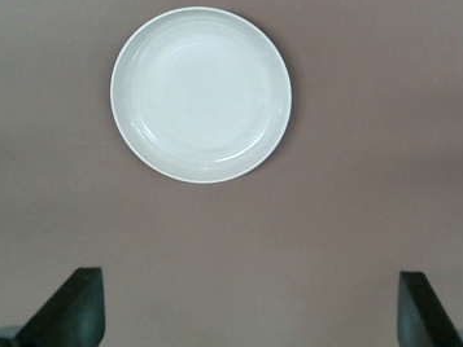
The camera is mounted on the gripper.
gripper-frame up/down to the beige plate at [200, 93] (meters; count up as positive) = 0.020
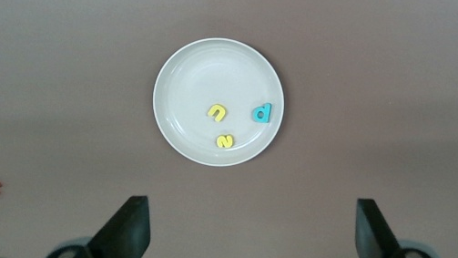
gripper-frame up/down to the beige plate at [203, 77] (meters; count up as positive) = 0.017
